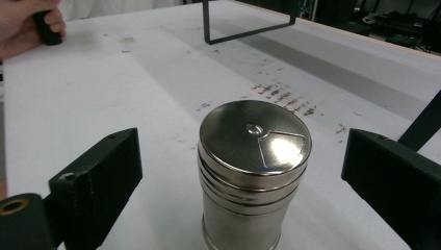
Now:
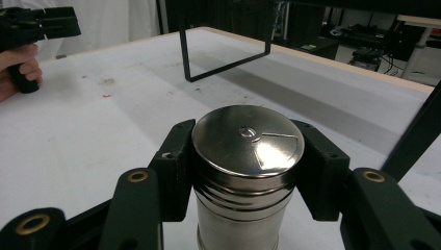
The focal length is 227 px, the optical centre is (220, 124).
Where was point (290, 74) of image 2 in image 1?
[315, 43]
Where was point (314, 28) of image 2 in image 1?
[345, 14]
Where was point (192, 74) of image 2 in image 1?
[212, 38]
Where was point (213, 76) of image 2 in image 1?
[233, 40]
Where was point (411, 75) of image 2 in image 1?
out of view
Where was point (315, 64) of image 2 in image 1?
[343, 35]
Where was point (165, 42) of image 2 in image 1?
[187, 9]
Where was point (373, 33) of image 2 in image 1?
[412, 22]
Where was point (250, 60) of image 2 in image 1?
[273, 29]
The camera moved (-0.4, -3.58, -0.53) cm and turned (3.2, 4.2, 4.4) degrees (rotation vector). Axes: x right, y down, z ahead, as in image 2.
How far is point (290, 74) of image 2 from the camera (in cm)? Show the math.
Same point in image 1: (315, 43)
Lens distortion: small
Corrected for the turn = (315, 43) rotated by (-3.2, -4.2, -4.4) degrees = (289, 53)
Disparity in y = 53 - 74 = -21 px
Pixels from centre = 53 - 124 = -71 px
Depth = (focal length * move down - pixels from centre * move ahead) / disparity = (227 * (-3.58) - (-71) * (-0.53)) / (-21) = (-812.66 - 37.63) / (-21) = -850.29 / (-21) = 40.5 cm
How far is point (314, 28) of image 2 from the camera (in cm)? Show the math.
Same point in image 1: (345, 14)
Lens distortion: small
Corrected for the turn = (345, 14) rotated by (-3.2, -4.2, -4.4) degrees = (314, 25)
Disparity in y = 25 - 28 = -3 px, too small to triangulate
Depth: about 224.8 cm
